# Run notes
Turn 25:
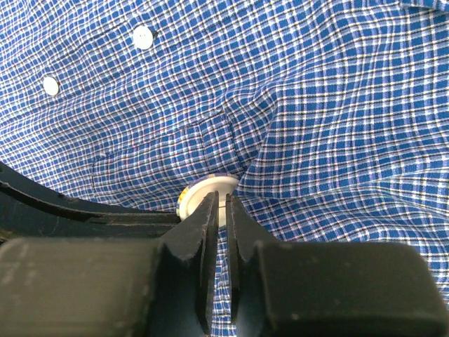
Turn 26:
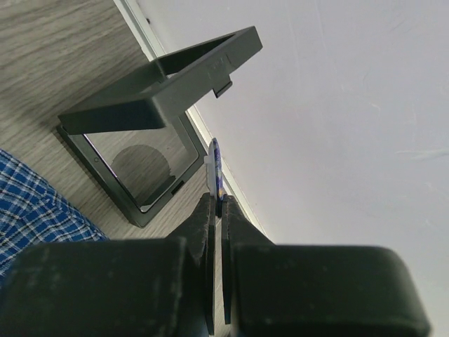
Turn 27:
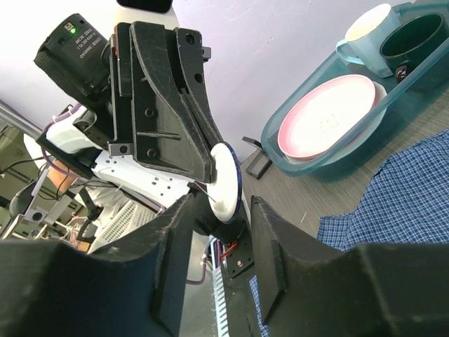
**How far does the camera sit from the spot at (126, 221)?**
1.037 metres

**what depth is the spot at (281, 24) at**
0.677 metres

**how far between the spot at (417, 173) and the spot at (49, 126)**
0.590 metres

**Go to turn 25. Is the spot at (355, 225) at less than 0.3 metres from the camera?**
Yes

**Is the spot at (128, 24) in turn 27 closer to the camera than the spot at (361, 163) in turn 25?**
No

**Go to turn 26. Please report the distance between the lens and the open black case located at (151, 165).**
0.171 metres

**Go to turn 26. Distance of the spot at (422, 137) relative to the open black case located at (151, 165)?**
0.175 metres

